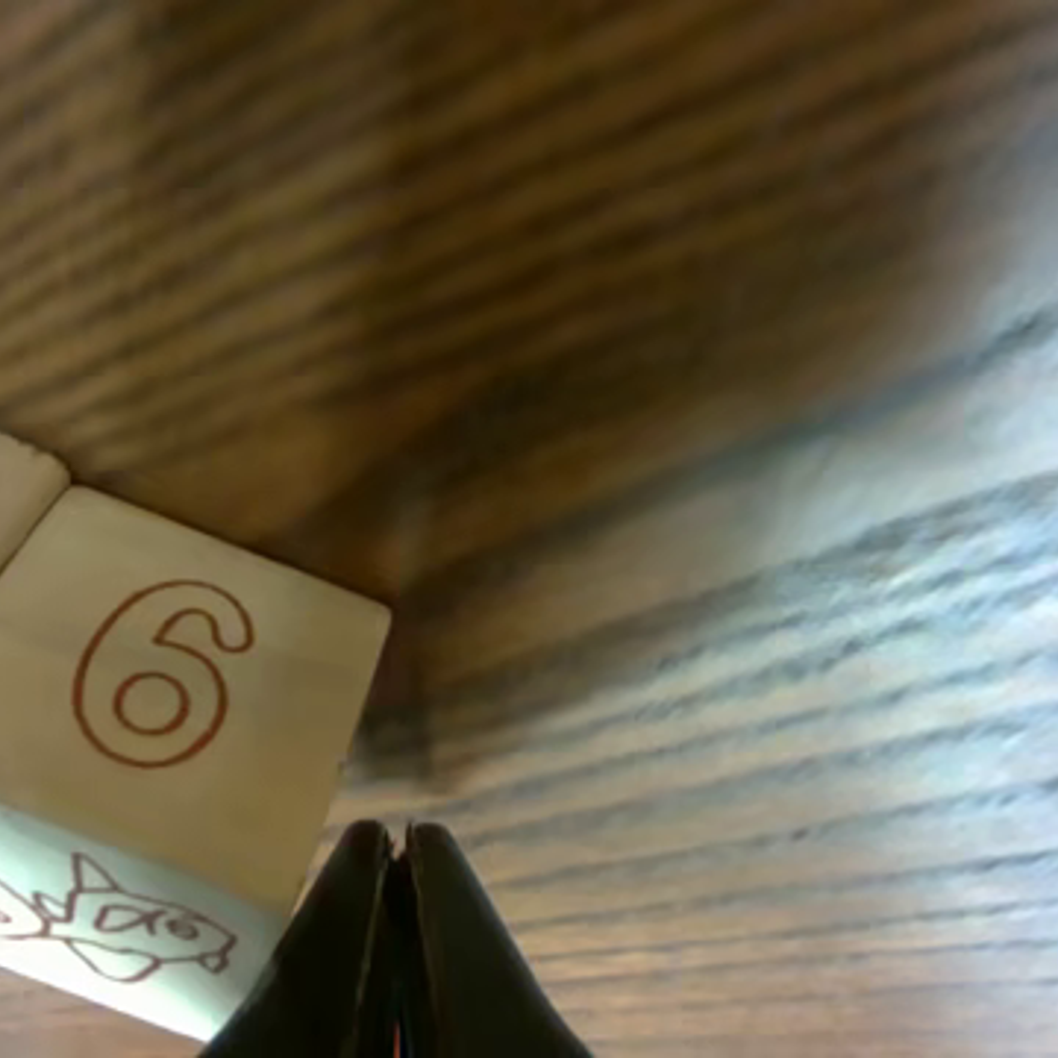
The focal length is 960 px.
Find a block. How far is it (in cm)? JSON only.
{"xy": [110, 747], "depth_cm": 7.3}
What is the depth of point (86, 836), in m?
0.070
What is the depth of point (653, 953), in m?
0.112
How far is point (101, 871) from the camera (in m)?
0.072
